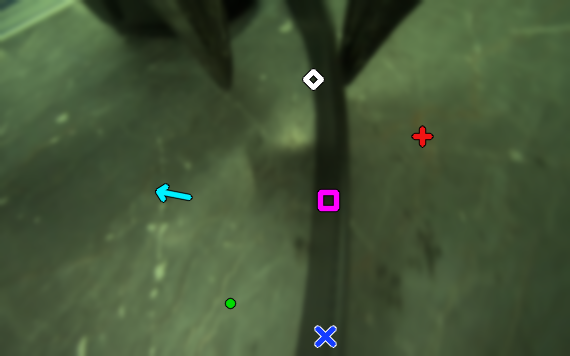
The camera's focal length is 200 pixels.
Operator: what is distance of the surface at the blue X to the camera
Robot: around 6.8 cm
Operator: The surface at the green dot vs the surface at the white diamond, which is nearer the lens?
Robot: the surface at the green dot
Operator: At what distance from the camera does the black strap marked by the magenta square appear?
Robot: around 8.5 cm
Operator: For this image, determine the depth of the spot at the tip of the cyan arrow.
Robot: around 9.8 cm
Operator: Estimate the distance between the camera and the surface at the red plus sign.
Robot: around 9.0 cm
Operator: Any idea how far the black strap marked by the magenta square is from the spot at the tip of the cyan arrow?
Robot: around 8.2 cm
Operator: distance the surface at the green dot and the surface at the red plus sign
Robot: around 10.4 cm
